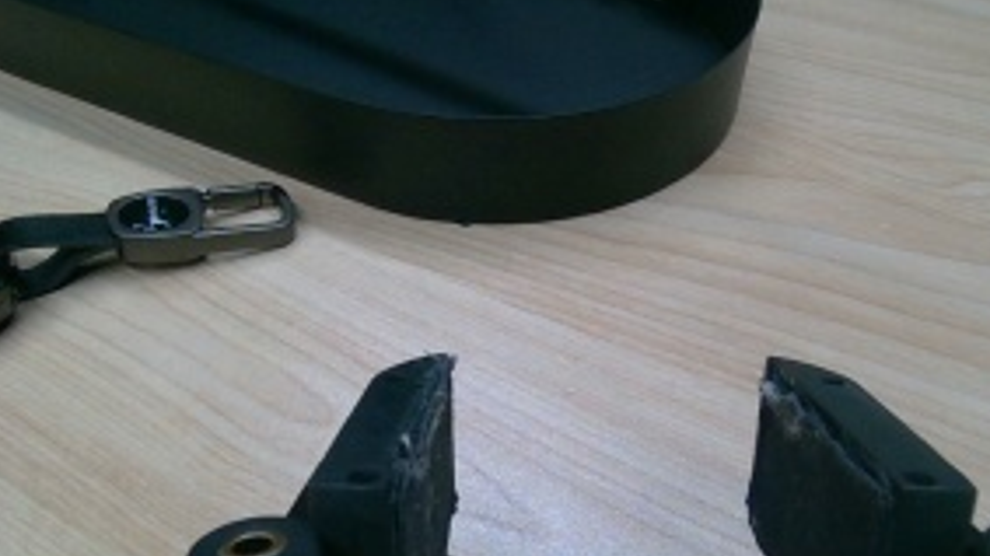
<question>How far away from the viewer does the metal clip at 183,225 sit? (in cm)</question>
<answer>18.1</answer>
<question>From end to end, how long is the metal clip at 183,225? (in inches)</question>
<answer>1.6</answer>
